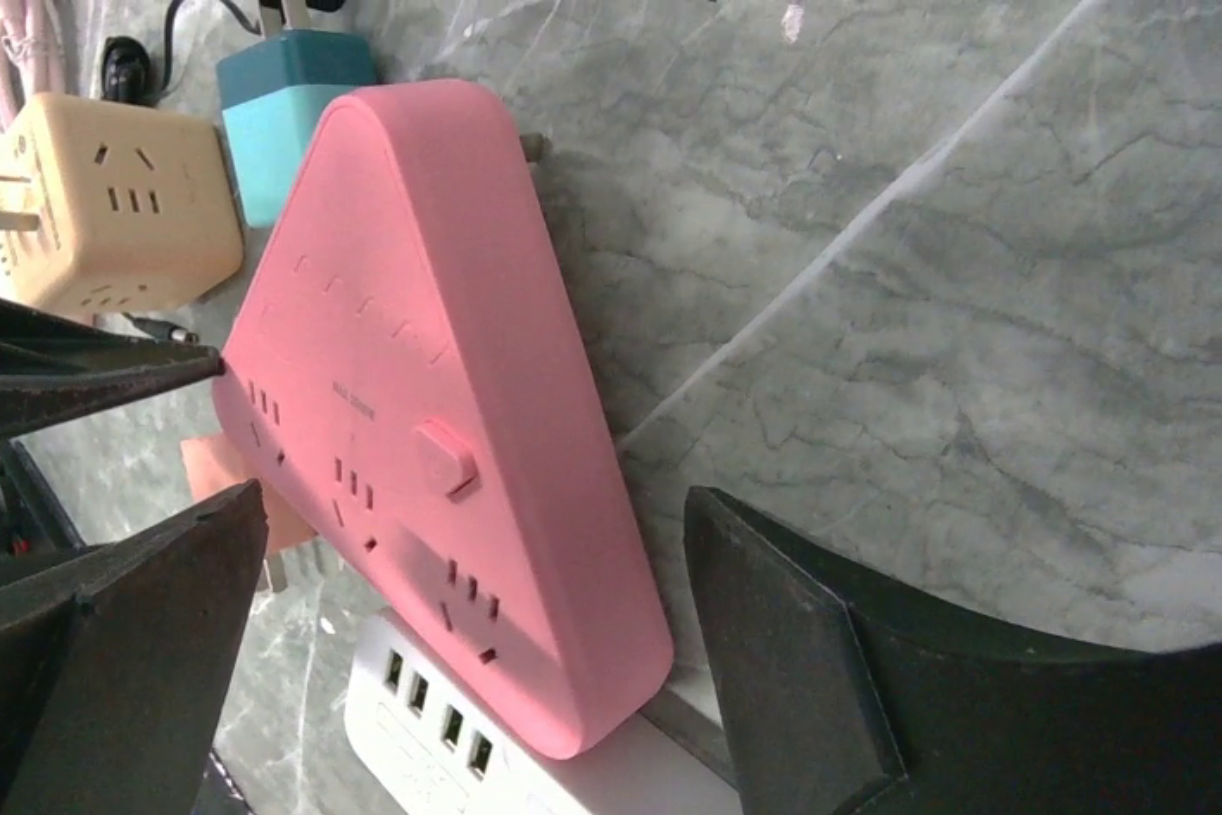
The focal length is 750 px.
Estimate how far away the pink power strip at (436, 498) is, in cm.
14.7
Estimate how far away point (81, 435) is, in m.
0.414
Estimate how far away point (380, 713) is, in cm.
19.2
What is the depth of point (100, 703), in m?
0.090
